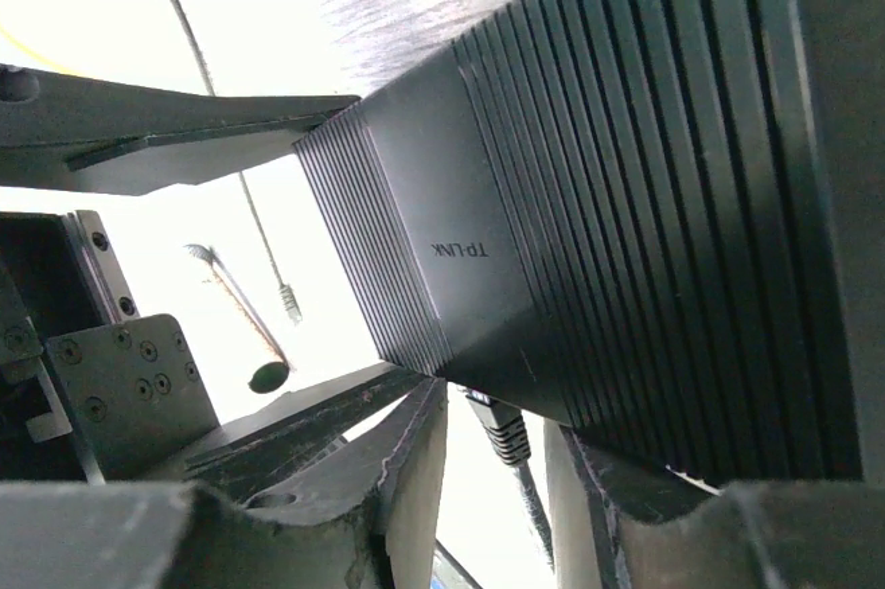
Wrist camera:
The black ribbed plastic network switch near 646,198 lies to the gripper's right.
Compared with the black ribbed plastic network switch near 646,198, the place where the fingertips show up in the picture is lower.
